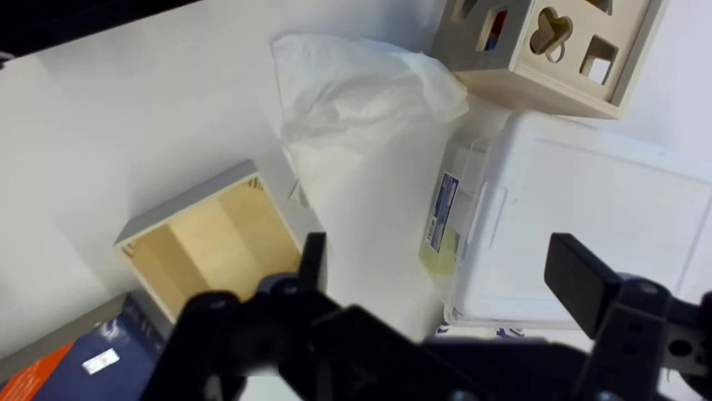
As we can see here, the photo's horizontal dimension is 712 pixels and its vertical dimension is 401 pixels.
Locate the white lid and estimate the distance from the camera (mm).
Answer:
(601, 195), 411 mm

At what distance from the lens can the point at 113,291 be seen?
0.399 m

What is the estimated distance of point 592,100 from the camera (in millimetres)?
365

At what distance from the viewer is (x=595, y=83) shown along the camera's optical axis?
1.220 feet

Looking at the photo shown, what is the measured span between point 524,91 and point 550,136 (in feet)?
0.155

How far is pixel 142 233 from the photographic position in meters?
0.343

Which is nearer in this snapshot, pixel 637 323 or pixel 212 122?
pixel 637 323

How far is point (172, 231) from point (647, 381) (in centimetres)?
40.0

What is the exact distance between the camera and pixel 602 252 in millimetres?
430

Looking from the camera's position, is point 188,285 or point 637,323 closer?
point 637,323

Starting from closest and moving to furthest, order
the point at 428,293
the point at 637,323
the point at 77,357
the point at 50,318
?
the point at 637,323, the point at 77,357, the point at 50,318, the point at 428,293

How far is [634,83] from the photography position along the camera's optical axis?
384 mm

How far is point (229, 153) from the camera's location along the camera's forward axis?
399mm

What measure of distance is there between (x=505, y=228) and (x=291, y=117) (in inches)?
9.13

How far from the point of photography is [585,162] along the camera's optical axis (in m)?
0.395

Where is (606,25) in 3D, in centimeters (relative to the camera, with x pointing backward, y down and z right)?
(-36.5, -15.8, 22.1)

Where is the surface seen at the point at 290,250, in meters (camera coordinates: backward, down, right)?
(-0.440, 0.052, -0.074)

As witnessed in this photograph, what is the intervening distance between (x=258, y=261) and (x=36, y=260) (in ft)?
0.642
